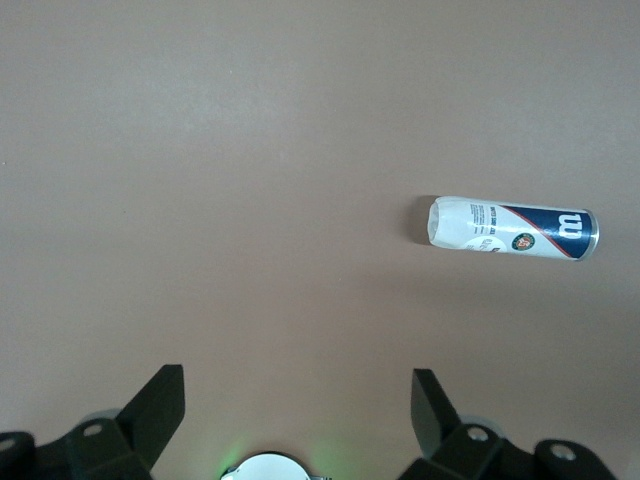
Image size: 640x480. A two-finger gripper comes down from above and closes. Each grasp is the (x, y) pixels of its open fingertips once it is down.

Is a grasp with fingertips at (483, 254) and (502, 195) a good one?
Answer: Yes

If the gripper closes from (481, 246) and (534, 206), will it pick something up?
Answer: No

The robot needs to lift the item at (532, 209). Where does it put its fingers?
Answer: [[501, 256], [513, 195]]

